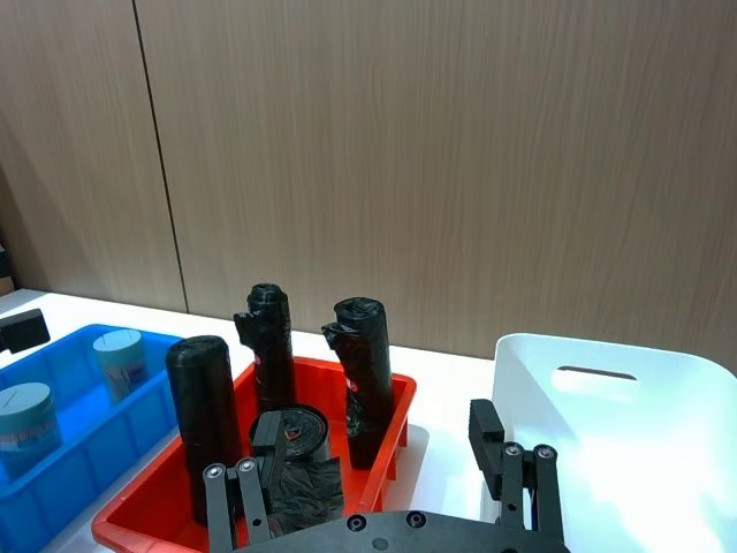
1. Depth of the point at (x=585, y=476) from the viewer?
Approximately 429 millimetres
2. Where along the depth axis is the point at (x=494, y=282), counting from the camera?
Approximately 589 millimetres
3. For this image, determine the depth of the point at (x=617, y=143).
Approximately 491 millimetres
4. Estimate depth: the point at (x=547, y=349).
Approximately 444 millimetres
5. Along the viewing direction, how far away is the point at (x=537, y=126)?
Approximately 509 millimetres
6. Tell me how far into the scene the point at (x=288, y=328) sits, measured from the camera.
Approximately 447 millimetres
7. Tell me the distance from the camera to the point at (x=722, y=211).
Approximately 485 millimetres
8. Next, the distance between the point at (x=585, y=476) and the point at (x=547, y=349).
Approximately 124 millimetres
